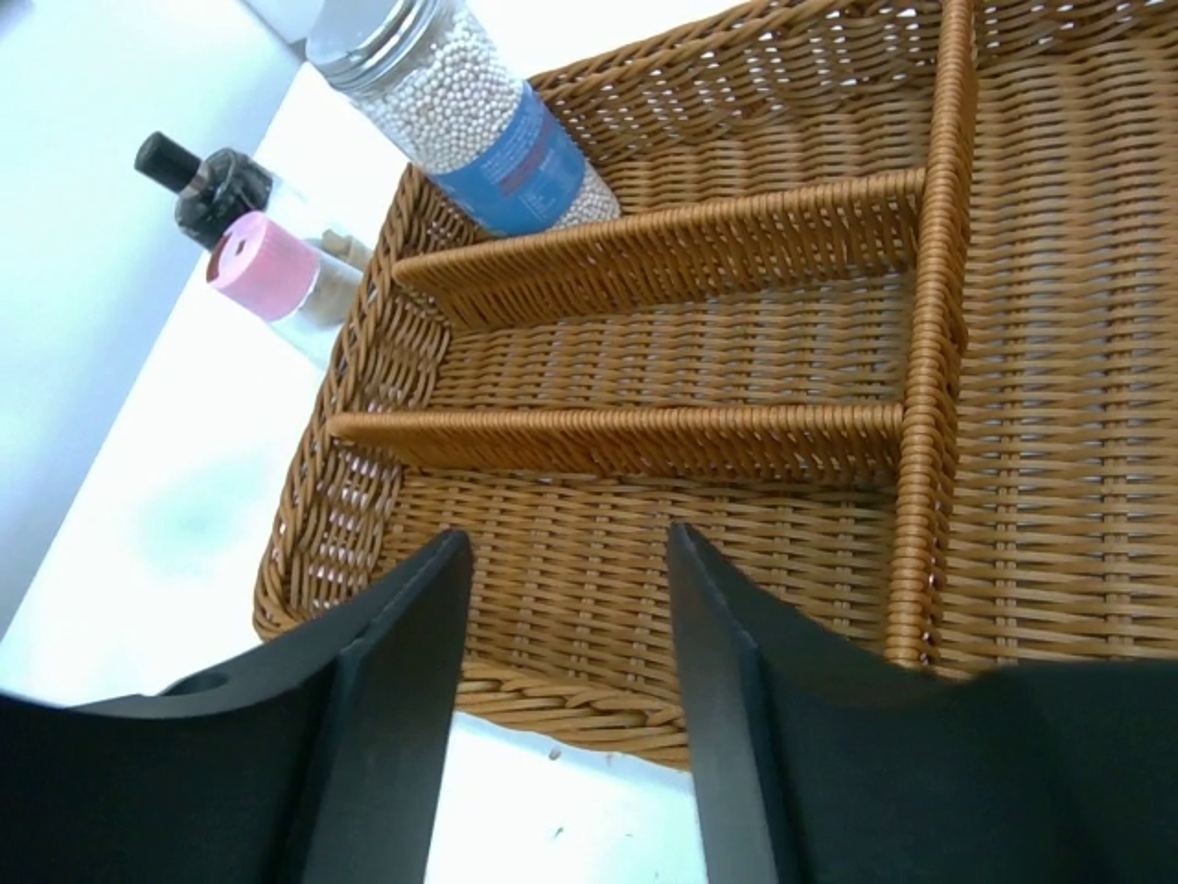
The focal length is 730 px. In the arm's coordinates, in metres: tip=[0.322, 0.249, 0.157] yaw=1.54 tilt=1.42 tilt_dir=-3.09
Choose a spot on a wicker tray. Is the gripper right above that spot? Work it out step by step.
Wicker tray: pixel (750, 382)
Where the gripper would land: (777, 667)
Error right in the image ≈ 0.007 m (measured in the arm's xy plane; from this camera angle, the point appears left of the landing spot)
Error up in the image ≈ 0.111 m
Image right, in the arm's axes = (cos(yaw), sin(yaw)) = (cos(1.54), sin(1.54)) = (0.031, 1.000)
Image up, in the arm's axes = (-sin(yaw), cos(yaw)) = (-1.000, 0.031)
Move = error right * image right + error up * image up = 0.007 * (0.031, 1.000) + 0.111 * (-1.000, 0.031) = (-0.111, 0.010) m
Goal = tip + move = (0.322, 0.249) + (-0.111, 0.010) = (0.211, 0.259) m
Length of the move = sqrt((-0.111)^2 + 0.010^2) = 0.111 m
Lined up (within 0.02 m)? 0.111 >= 0.02, so no
